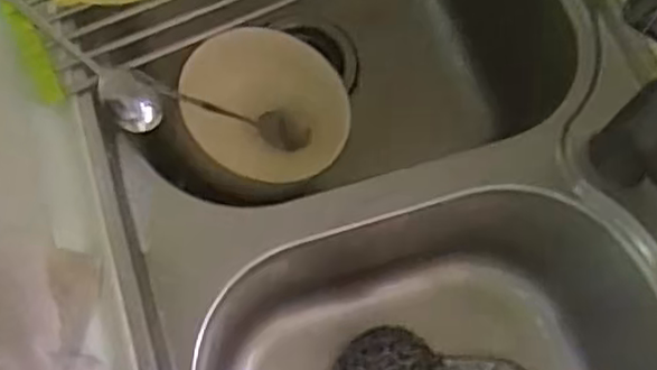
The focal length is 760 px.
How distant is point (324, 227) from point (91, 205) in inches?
5.96

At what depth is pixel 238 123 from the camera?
607 mm

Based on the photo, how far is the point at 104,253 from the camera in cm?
47.6

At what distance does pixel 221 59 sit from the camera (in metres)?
0.60

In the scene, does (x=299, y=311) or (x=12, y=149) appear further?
(x=299, y=311)

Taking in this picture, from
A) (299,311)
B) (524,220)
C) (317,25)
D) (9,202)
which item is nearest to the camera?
(9,202)

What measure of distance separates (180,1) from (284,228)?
172mm

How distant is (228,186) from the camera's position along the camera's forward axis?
21.99 inches

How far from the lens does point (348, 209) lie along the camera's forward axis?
1.653 ft

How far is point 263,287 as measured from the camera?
53.6cm

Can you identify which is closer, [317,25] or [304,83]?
[304,83]

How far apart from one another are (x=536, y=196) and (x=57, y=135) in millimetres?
321

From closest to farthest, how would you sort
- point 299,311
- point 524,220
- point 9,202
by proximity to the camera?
point 9,202 → point 524,220 → point 299,311

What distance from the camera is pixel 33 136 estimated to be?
0.49 metres

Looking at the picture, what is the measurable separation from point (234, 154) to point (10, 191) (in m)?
0.18

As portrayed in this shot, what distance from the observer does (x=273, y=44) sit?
60.9cm

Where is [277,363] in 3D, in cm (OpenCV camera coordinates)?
(-4.2, 14.2, 62.3)

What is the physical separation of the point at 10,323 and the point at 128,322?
0.231 ft

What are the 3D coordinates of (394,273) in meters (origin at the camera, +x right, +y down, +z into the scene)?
(0.050, 0.068, 0.611)

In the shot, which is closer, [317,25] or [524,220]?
[524,220]

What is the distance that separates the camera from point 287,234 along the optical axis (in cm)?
49.4

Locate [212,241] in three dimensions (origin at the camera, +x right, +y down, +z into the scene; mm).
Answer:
(-76, 36, 496)

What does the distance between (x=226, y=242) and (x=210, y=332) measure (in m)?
0.06
